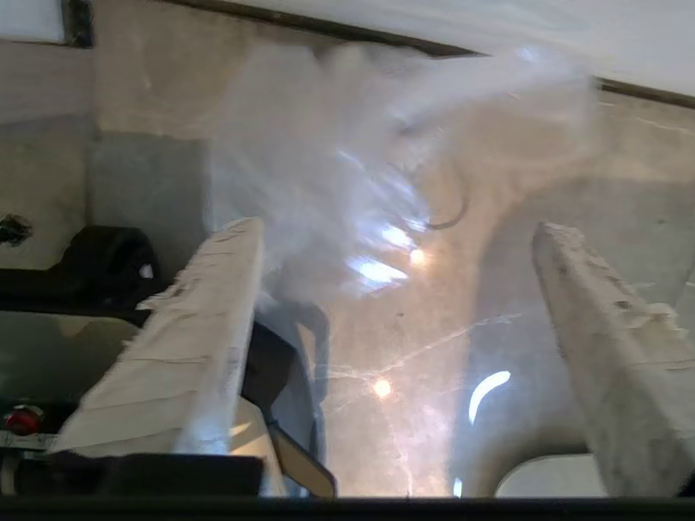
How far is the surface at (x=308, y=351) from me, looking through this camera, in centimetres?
About 68.9 centimetres.
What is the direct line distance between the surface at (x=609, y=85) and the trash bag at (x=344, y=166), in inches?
roughly 12.7 inches
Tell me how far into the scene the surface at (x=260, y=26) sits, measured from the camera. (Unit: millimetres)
About 528 millimetres.
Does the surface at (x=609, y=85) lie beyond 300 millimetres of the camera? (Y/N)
Y
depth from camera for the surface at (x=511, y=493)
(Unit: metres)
Estimated at 0.760 metres.
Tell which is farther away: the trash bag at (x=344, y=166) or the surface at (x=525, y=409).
It would be the surface at (x=525, y=409).
